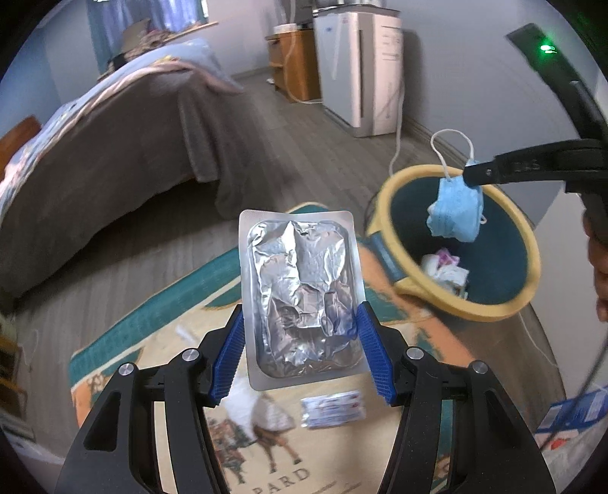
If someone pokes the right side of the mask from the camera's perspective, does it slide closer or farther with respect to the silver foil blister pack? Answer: closer
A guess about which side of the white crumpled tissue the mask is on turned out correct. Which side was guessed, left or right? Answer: right
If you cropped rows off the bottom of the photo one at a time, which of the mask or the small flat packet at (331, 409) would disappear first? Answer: the small flat packet
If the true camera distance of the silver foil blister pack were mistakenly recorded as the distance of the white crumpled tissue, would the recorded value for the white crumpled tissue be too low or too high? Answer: too low
